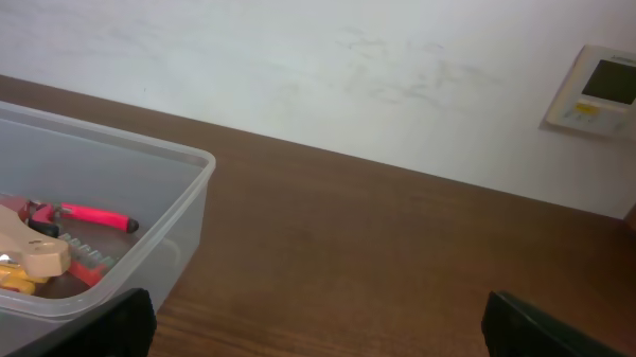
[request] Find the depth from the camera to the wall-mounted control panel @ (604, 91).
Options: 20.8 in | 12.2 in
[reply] 20.8 in
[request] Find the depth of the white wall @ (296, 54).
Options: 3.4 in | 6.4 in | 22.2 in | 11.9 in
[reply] 22.2 in
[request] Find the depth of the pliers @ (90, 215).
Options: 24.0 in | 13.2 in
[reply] 13.2 in
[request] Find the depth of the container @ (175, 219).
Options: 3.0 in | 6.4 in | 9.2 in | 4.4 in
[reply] 9.2 in
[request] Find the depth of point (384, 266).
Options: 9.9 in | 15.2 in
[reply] 15.2 in
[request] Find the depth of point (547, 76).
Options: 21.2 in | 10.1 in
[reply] 21.2 in
